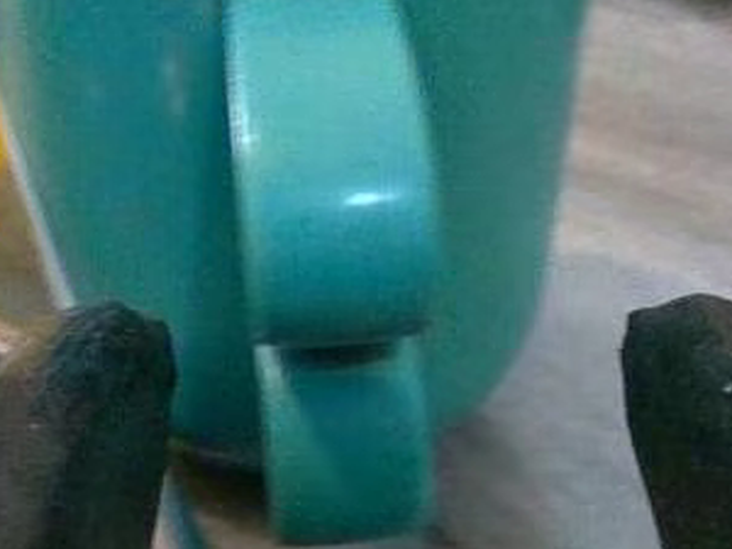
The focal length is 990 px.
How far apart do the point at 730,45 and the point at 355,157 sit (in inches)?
8.72

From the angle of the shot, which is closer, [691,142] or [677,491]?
[677,491]

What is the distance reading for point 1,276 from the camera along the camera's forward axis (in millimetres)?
188

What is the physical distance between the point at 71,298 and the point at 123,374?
4.8 centimetres

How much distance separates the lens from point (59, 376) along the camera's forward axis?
0.259ft

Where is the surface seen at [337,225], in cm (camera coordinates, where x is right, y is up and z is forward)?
(-0.2, 0.4, 7.4)

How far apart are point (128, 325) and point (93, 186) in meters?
0.026

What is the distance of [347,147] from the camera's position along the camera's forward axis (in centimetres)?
7.8

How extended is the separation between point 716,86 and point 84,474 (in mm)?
217

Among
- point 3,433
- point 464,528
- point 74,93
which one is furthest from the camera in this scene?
point 464,528

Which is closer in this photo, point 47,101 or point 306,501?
point 306,501

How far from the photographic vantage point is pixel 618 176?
0.707 feet

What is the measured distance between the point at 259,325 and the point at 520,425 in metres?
0.084

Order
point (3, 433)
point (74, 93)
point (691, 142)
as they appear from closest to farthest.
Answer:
1. point (3, 433)
2. point (74, 93)
3. point (691, 142)

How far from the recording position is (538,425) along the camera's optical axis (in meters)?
0.152

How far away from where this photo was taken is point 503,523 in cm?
13.8

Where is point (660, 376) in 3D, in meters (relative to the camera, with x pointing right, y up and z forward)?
(0.027, -0.009, 0.089)

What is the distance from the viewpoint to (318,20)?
8.9 centimetres

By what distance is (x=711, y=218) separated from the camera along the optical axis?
20.1cm

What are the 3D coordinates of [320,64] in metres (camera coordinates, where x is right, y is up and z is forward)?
(-0.004, 0.018, 0.085)

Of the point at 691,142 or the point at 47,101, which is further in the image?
the point at 691,142

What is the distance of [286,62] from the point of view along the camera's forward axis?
85mm
